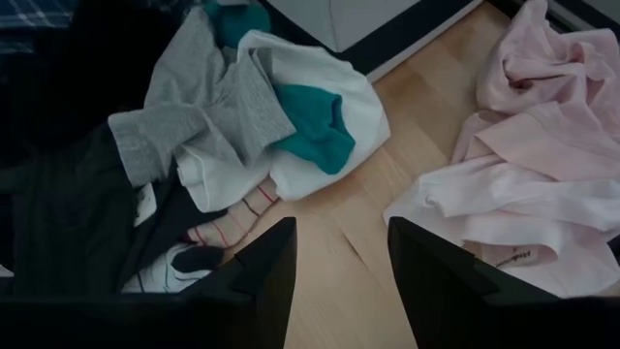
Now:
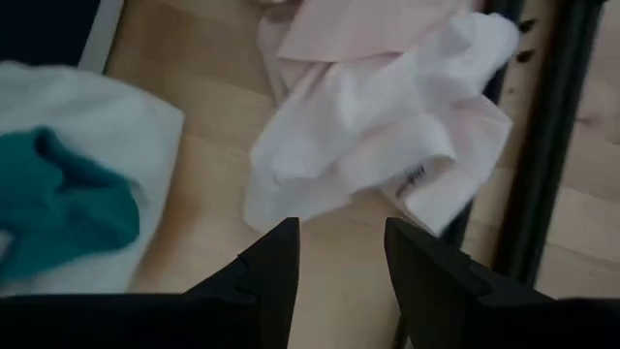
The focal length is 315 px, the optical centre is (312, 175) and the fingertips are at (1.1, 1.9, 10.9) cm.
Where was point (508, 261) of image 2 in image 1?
out of view
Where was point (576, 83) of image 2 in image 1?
out of view
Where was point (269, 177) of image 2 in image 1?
[423, 196]
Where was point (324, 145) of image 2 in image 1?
[468, 201]
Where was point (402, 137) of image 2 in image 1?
[527, 226]
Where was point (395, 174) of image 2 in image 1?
[506, 245]
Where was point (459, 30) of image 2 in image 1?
[613, 187]
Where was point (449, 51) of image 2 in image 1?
[595, 195]
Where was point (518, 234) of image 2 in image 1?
out of view
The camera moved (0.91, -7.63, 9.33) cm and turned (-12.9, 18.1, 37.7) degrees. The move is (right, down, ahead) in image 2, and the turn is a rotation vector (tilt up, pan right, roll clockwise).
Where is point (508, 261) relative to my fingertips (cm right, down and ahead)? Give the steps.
In image 1: out of view, so can't triangulate
Depth by eye ≈ 21.4 cm
Right of the camera = (x - centre x) * depth / focal length = (508 - 312) * 21.4 / 315 = 13.3 cm
Down from the camera = (y - centre y) * depth / focal length = (261 - 175) * 21.4 / 315 = 5.8 cm
From the fingertips = (right, down, depth) - fingertips = (13.3, 5.8, 21.4) - (1.1, 1.9, 10.9) = (12.2, 3.9, 10.5) cm
Is that point where the fingertips would close? no
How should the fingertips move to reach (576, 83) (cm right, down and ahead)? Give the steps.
In image 1: out of view, so can't triangulate
Depth by eye ≈ 21.9 cm
Right of the camera ≈ 18.6 cm
Down from the camera ≈ -6.5 cm
From the fingertips = (right, down, depth) - fingertips = (18.6, -6.5, 21.9) - (1.1, 1.9, 10.9) = (17.5, -8.4, 11.0) cm
Is that point where the fingertips would close? no
